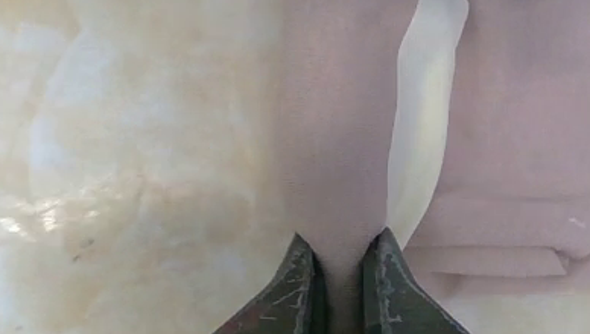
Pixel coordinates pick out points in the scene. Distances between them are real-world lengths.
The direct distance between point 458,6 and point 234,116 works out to 5.8 cm.
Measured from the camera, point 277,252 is 15.4 cm away.
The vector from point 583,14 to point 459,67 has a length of 4.0 cm.
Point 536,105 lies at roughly 16.4 cm from the camera.
